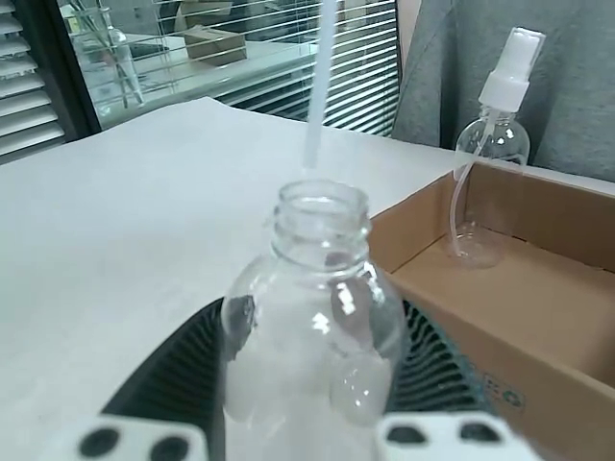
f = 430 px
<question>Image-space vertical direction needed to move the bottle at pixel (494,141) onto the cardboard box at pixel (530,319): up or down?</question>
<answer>down</answer>
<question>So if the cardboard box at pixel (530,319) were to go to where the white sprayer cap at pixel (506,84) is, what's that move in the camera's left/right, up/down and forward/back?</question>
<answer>left: 28 mm, up: 141 mm, back: 29 mm</answer>
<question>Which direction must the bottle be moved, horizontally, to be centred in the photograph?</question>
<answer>left</answer>
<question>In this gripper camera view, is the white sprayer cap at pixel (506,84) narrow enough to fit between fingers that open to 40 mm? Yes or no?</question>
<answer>yes</answer>
